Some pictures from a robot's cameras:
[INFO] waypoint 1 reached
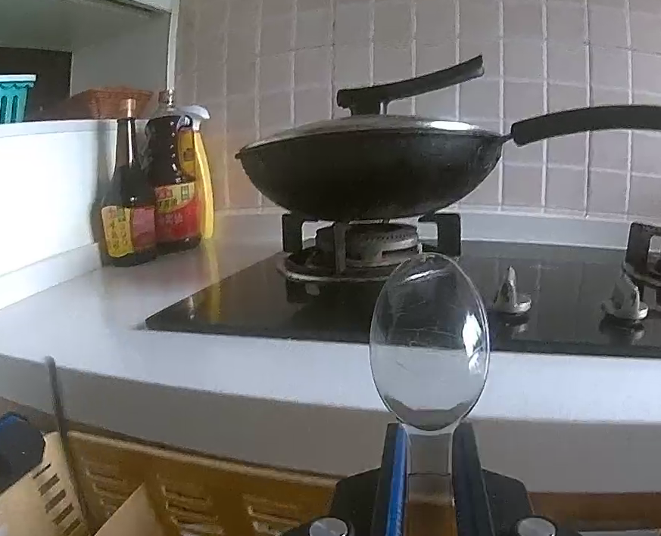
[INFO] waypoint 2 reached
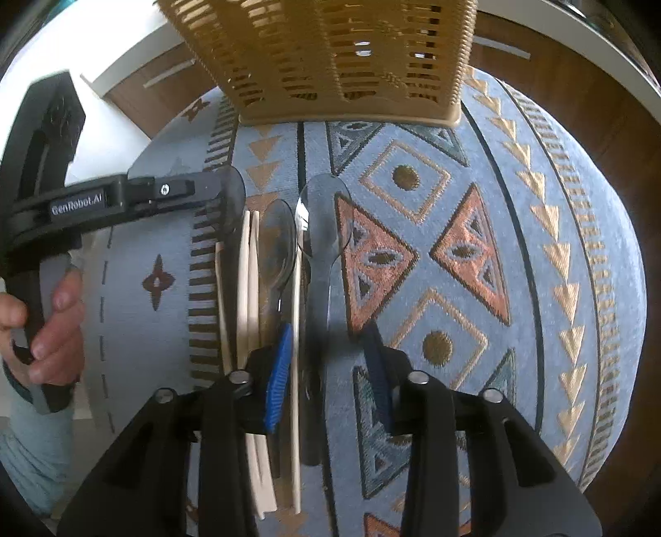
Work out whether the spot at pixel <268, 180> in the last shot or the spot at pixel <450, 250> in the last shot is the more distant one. spot at pixel <268, 180> in the last shot
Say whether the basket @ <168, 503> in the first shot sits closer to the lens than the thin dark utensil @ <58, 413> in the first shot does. yep
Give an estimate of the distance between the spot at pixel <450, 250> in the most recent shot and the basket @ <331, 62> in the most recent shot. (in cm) 13.3
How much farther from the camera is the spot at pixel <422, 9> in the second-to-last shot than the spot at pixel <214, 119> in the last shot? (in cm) 51.5
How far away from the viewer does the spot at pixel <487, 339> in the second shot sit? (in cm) 11.3
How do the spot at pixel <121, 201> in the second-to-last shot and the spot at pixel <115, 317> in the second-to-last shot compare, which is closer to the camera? spot at pixel <115, 317> in the second-to-last shot
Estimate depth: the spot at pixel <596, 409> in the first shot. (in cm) 21.0
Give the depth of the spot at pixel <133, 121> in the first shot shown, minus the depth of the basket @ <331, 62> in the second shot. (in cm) 58.1
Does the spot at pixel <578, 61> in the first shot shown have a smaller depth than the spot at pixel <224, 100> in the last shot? nope
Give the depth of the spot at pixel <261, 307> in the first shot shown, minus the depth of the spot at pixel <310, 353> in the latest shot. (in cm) 28.5
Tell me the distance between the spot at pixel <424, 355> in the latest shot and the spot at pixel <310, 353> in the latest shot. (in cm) 6.0
